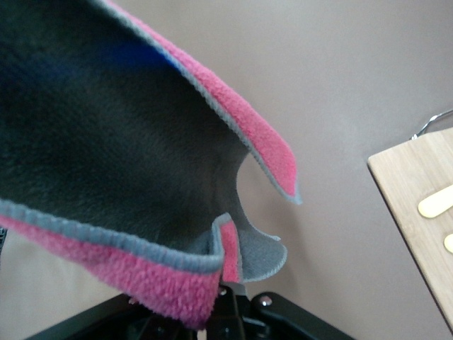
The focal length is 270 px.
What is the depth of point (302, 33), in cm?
46.7
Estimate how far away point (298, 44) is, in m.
0.466
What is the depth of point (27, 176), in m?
0.154
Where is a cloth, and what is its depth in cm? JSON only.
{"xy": [127, 170], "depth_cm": 17.9}
